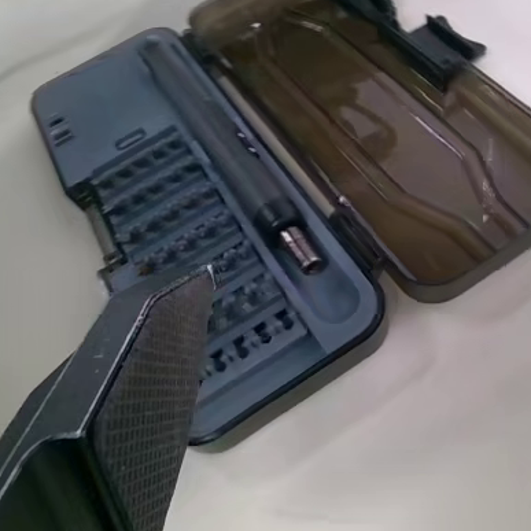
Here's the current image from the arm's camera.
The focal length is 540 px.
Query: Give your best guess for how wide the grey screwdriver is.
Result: 0.014 metres
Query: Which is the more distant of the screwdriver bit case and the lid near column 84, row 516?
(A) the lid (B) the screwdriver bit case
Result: B
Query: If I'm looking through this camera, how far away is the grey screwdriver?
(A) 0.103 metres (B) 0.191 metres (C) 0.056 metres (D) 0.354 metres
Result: B
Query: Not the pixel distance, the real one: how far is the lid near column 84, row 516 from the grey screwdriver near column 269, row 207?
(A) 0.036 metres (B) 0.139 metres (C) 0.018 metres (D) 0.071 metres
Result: B
